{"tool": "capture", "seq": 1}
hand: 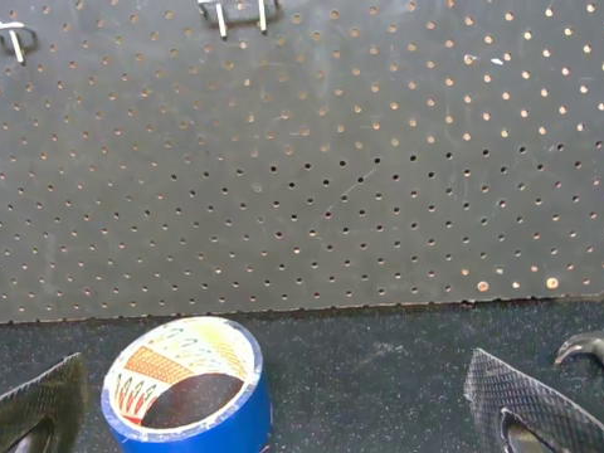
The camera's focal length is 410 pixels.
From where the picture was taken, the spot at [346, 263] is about 32.6 cm away.
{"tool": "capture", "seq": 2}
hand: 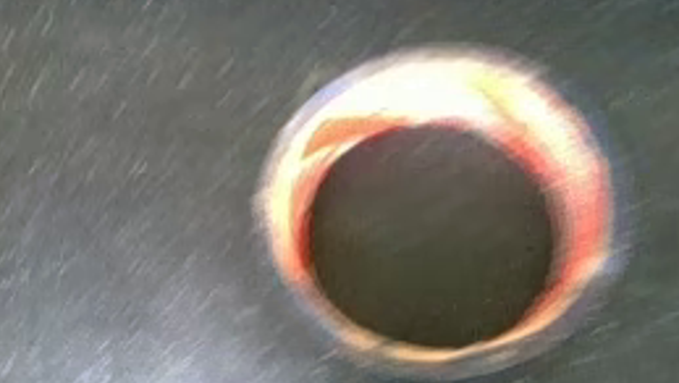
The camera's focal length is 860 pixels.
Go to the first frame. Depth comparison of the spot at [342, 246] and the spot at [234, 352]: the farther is the spot at [342, 246].
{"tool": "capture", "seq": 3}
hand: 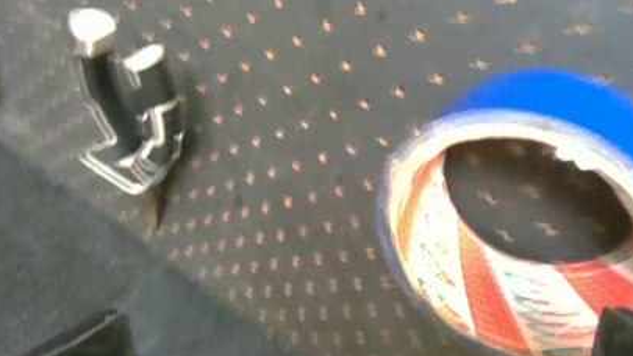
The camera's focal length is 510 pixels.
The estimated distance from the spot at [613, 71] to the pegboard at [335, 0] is 10.3 cm.
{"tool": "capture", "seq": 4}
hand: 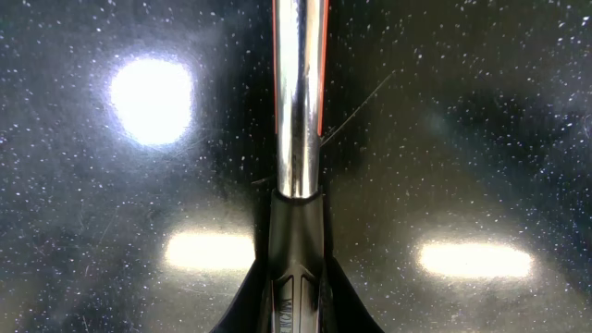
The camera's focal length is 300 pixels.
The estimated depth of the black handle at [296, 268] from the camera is 8.4 cm.
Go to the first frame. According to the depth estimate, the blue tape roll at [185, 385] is 28.1 cm from the camera.
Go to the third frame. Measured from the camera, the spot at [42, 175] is 42.2 cm away.
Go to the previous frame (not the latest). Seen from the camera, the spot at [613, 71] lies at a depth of 15.2 cm.
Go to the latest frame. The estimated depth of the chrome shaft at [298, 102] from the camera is 6.7 cm.
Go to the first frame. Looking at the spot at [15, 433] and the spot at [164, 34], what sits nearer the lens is the spot at [15, 433].
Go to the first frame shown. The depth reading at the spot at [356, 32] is 28.5 cm.
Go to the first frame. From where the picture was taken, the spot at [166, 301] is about 34.0 cm away.
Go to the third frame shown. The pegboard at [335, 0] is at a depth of 19.7 cm.
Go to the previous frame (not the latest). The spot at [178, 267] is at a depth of 37.5 cm.
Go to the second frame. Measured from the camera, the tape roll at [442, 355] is 26.7 cm away.
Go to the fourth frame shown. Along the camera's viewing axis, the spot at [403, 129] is 7.6 cm out.
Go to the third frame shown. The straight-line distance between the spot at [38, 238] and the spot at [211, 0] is 25.5 cm.
